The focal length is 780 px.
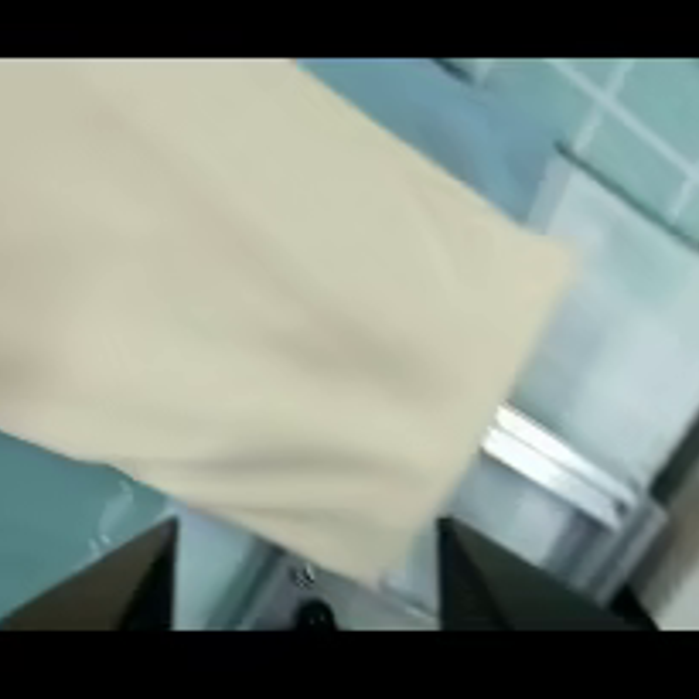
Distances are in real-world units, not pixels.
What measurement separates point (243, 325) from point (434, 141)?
0.132 meters

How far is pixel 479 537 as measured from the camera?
181 mm

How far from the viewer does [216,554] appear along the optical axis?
17.18 inches

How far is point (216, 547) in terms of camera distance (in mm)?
435

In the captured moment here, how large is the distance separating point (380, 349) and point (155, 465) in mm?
128

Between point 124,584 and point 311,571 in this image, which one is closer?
point 124,584

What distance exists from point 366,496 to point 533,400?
0.378 feet

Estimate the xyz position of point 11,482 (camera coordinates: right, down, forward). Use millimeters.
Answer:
(-174, 69, 392)

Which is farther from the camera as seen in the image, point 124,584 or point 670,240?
point 670,240

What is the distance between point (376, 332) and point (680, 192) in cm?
18.6

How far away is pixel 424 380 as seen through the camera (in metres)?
0.407

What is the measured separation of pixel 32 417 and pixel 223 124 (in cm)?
16.9

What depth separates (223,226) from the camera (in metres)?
0.370

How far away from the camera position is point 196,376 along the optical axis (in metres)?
0.371

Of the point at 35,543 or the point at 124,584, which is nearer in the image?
the point at 124,584

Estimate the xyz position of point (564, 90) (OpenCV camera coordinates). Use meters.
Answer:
(0.109, -0.131, 0.413)

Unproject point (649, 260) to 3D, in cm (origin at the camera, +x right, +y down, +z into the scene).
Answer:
(16.5, -4.9, 44.6)

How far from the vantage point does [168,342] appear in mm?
373

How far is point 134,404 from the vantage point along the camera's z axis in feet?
1.220

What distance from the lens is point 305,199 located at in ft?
1.221

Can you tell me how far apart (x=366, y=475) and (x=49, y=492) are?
167mm
